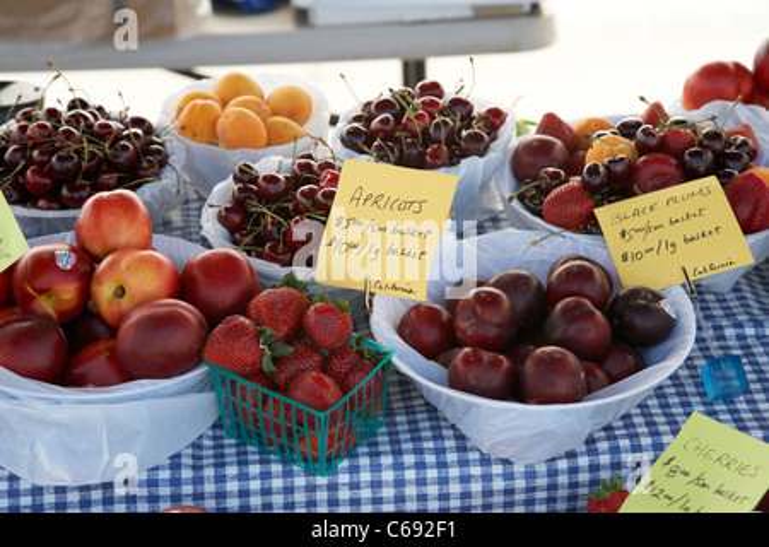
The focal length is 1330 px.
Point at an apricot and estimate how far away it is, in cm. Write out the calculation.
Pixel: (240, 129)
Opposite edges: (217, 120), (265, 139)
Size in pixels = √((265 - 217)² + (139 - 120)²) = 52 px
Actual size ≈ 5.5 cm
Distance from the camera = focal length × actual size / size in pixels = 1330 × 5.5 / 52 = 140.7 cm
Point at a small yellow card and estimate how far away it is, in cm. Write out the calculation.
Pixel: (674, 235)
Opposite edges: (605, 238), (740, 229)
Size in pixels = √((740 - 605)² + (238 - 229)²) = 135 px
Actual size ≈ 12.1 cm
Distance from the camera = focal length × actual size / size in pixels = 1330 × 12.1 / 135 = 119.2 cm
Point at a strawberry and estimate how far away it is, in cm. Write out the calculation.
Pixel: (234, 346)
Opposite edges: (212, 330), (260, 364)
Size in pixels = √((260 - 212)² + (364 - 330)²) = 59 px
Actual size ≈ 4.5 cm
Distance from the camera = focal length × actual size / size in pixels = 1330 × 4.5 / 59 = 101.4 cm
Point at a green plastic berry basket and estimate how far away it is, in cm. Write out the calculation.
Pixel: (303, 421)
Opposite edges: (223, 421), (383, 414)
Size in pixels = √((383 - 223)² + (421 - 414)²) = 160 px
Actual size ≈ 12.6 cm
Distance from the camera = focal length × actual size / size in pixels = 1330 × 12.6 / 160 = 104.7 cm
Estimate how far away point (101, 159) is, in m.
1.304
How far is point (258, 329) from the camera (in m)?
1.026
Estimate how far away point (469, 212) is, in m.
1.376
